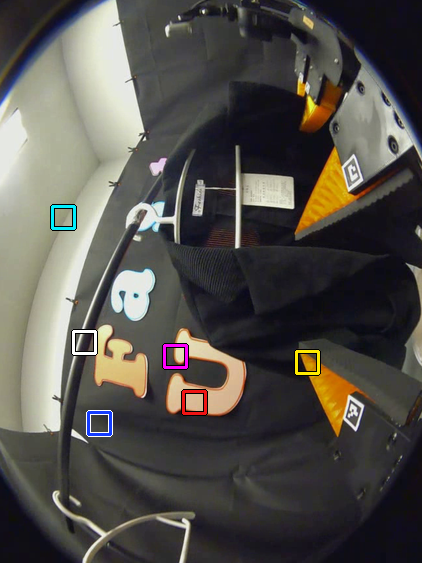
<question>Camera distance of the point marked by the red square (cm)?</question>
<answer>71.3 centimeters.</answer>
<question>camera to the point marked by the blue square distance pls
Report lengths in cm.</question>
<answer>67.2 centimeters.</answer>
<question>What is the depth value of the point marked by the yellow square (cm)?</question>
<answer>12.5 centimeters.</answer>
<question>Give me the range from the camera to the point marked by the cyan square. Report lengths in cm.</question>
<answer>166.8 centimeters.</answer>
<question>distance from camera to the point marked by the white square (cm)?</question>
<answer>22.0 centimeters.</answer>
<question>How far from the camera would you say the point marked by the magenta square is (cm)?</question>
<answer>77.3 centimeters.</answer>
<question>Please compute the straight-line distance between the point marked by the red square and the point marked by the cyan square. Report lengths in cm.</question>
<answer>232.9 centimeters.</answer>
